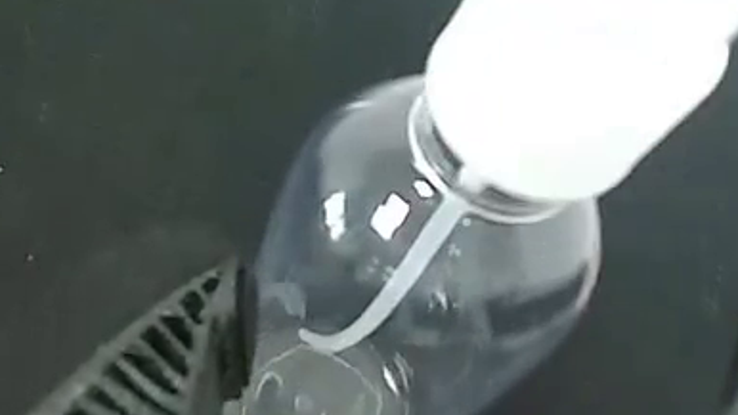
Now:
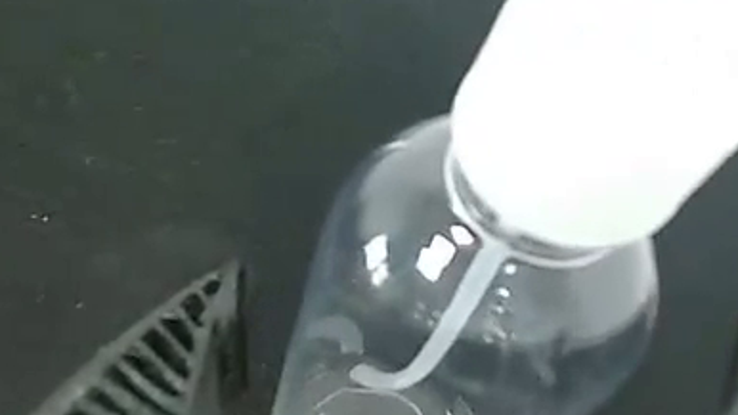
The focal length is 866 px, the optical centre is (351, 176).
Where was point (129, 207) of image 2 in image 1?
[88, 161]
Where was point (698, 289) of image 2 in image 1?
[642, 261]
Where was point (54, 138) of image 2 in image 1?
[13, 88]
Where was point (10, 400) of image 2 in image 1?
out of view
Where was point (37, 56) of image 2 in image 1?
out of view
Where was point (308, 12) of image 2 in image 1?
out of view
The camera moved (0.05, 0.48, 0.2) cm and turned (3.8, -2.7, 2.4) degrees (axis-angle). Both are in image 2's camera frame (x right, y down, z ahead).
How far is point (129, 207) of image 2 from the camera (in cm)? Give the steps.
In image 1: (88, 161)
Lens distortion: small
Corrected for the turn = (88, 161) rotated by (-3.8, 2.7, -2.4) degrees = (132, 228)
Disparity in y = 228 − 207 = 21 px
Pixels from centre = 228 − 176 = 52 px
Depth = (focal length × move down − pixels from centre × move ahead) ÷ disparity = (866 × 0.48 − 52 × 0.2) ÷ 21 = (415.68 − 10.4) ÷ 21 = 405.28 ÷ 21 = 19.3 cm
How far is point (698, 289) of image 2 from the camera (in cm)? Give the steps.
In image 1: (642, 261)
Lens distortion: small
Corrected for the turn = (642, 261) rotated by (-3.8, 2.7, -2.4) degrees = (695, 308)
Disparity in y = 308 − 289 = 19 px
Pixels from centre = 308 − 176 = 132 px
Depth = (focal length × move down − pixels from centre × move ahead) ÷ disparity = (866 × 0.48 − 132 × 0.2) ÷ 19 = (415.68 − 26.4) ÷ 19 = 389.28 ÷ 19 = 20.5 cm
